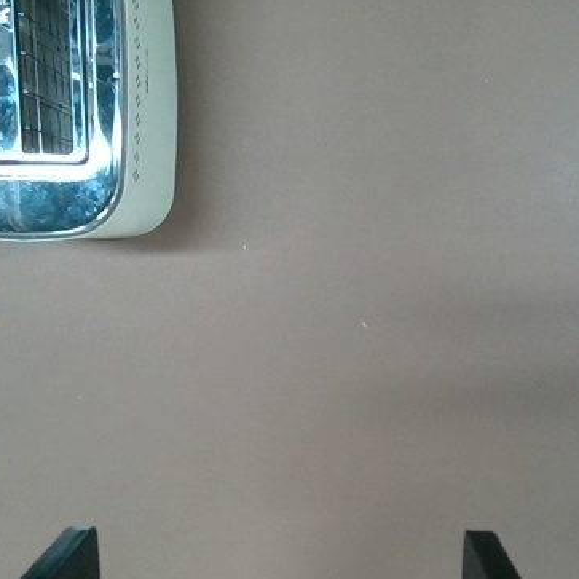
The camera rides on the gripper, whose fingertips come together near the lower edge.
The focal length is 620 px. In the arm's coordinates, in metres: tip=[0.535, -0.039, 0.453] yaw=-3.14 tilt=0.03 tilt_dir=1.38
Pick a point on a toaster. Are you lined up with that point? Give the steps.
Toaster: pixel (35, 48)
Where the gripper would land: (312, 340)
Gap right in the image ≈ -0.188 m
Gap up in the image ≈ 0.231 m
Image right, in the arm's axes = (cos(yaw), sin(yaw)) = (cos(-3.14), sin(-3.14)) = (-1.000, -0.002)
Image up, in the arm's axes = (-sin(yaw), cos(yaw)) = (0.002, -1.000)
Move = gap right × image right + gap up × image up = -0.188 × (-1.000, -0.002) + 0.231 × (0.002, -1.000) = (0.188, -0.231) m
Target = tip + move = (0.535, -0.039) + (0.188, -0.231) = (0.723, -0.270) m
Distance to move = √(0.188² + (-0.231)²) = 0.298 m
Lined up (within 0.02 m)? 0.298 ≥ 0.02, so no
